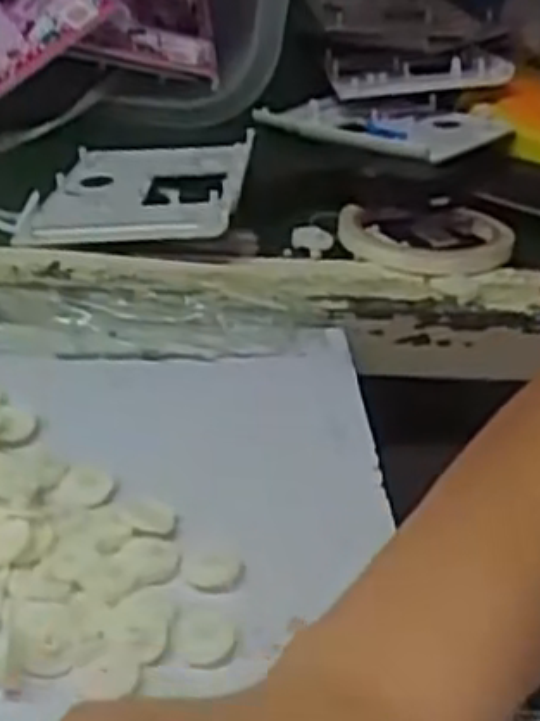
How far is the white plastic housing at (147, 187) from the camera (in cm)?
64.8
